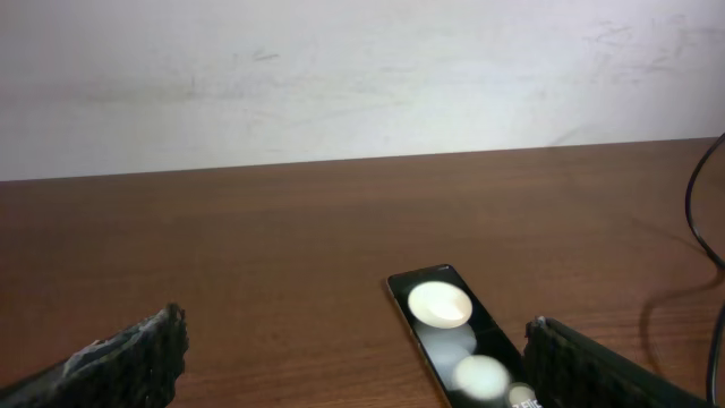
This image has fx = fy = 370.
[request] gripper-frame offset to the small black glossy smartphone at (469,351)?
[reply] right: 8.4 cm, down: 15.7 cm, forward: 13.6 cm
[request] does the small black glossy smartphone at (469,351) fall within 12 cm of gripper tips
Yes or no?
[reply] no
